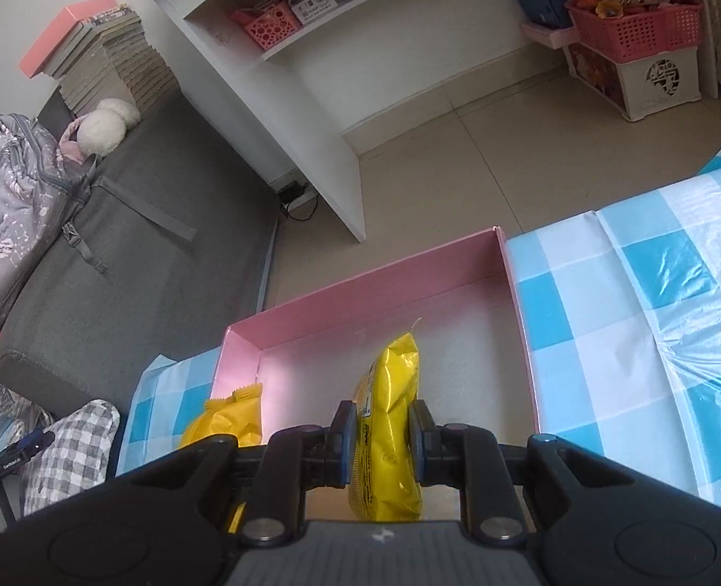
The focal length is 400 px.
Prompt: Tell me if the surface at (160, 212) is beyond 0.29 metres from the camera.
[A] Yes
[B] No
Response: A

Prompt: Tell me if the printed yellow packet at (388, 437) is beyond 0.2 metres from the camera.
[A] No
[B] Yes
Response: A

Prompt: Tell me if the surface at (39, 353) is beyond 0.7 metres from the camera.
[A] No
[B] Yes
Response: A

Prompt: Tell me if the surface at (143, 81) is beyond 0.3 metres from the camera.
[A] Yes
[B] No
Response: A

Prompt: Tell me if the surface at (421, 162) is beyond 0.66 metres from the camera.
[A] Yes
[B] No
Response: A

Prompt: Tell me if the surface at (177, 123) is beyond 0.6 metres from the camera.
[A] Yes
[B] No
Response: A

